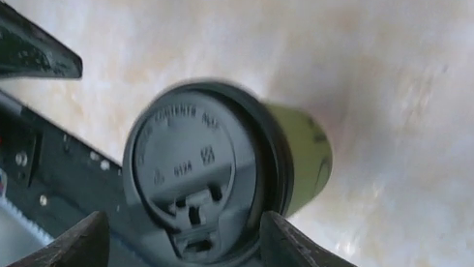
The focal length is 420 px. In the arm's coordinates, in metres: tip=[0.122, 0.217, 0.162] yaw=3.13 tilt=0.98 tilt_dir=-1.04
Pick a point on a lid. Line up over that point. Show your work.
Lid: at (193, 172)
Where the gripper would land: (235, 202)
Error right in the picture ≈ -0.021 m
Error up in the picture ≈ 0.011 m
Picture right, in the arm's axes = (cos(yaw), sin(yaw)) = (cos(3.13), sin(3.13)) = (-1.000, 0.012)
Picture up, in the arm's axes = (-sin(yaw), cos(yaw)) = (-0.012, -1.000)
Move = error right * picture right + error up * picture up = -0.021 * (-1.000, 0.012) + 0.011 * (-0.012, -1.000) = (0.021, -0.011) m
Goal = tip + move = (0.122, 0.217) + (0.021, -0.011) = (0.143, 0.206) m
Length of the move = sqrt(0.021^2 + (-0.011)^2) = 0.024 m
Lined up before the move (within 0.02 m)? 0.024 >= 0.02, so no
